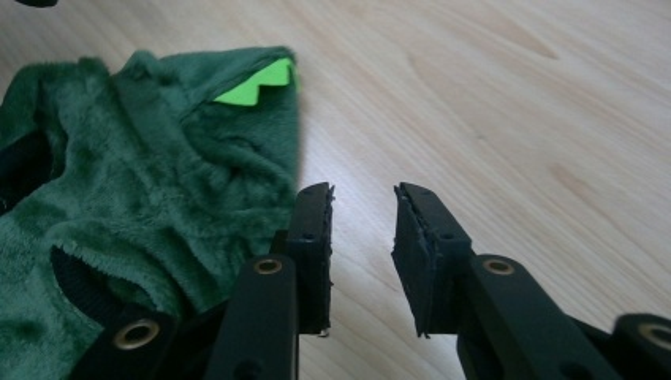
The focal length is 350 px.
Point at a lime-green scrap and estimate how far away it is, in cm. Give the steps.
Location: (272, 75)
Edges: (231, 104), (293, 65)
Span in the image = √((293 − 231)² + (104 − 65)²) = 73 px
Actual span ≈ 3.4 cm
Depth = focal length × actual span / span in the image = 350 × 3.4 / 73 = 16.3 cm
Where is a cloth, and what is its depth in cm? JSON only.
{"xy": [162, 201], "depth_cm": 15.0}
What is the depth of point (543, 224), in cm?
14.9
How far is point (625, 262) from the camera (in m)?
0.14
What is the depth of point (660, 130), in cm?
15.8
